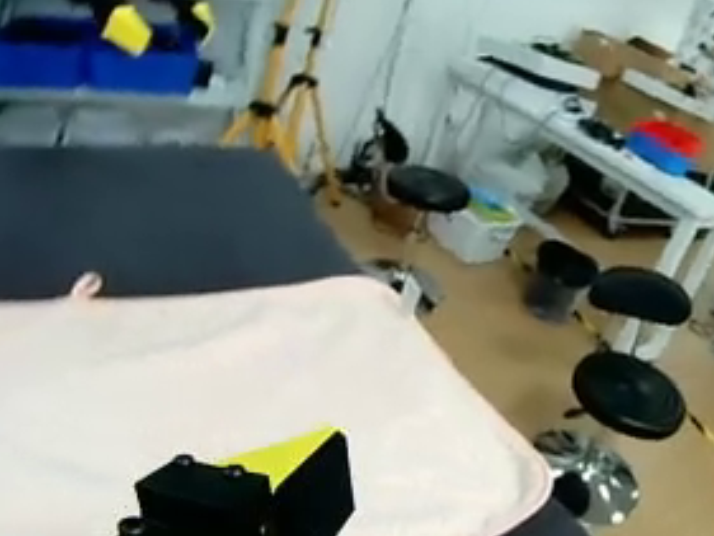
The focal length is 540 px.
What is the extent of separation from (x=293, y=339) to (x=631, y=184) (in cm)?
149.2

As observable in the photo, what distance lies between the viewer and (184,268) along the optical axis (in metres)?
0.601

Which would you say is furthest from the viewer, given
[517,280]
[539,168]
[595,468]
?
[539,168]

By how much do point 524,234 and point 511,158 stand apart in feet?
1.673

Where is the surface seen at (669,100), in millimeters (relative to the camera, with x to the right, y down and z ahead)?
(1607, -919, 2389)

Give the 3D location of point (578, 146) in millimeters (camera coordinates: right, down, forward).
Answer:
(787, -452, 1790)

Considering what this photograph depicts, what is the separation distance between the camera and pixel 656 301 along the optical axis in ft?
3.907

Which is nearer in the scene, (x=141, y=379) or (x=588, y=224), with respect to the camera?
(x=141, y=379)

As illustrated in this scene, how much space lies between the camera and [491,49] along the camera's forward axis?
7.496ft

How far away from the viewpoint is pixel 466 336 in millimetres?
1820

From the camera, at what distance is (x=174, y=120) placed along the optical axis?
2.055 m

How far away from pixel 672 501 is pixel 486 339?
2.761 feet

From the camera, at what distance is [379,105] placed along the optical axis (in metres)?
2.576

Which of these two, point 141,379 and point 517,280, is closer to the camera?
point 141,379

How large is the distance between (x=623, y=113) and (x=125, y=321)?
2876mm

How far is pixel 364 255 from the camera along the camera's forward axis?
6.958ft

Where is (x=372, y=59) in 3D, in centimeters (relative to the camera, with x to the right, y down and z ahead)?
(2.6, -97.6, 242.5)

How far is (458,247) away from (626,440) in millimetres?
1093

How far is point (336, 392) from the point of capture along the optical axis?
47.0cm

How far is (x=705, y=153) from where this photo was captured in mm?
2520

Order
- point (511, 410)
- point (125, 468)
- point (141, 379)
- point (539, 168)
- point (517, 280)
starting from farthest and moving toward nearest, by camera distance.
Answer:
point (539, 168) > point (517, 280) > point (511, 410) > point (141, 379) > point (125, 468)

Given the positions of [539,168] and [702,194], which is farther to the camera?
[539,168]

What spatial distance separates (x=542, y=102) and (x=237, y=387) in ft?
6.423
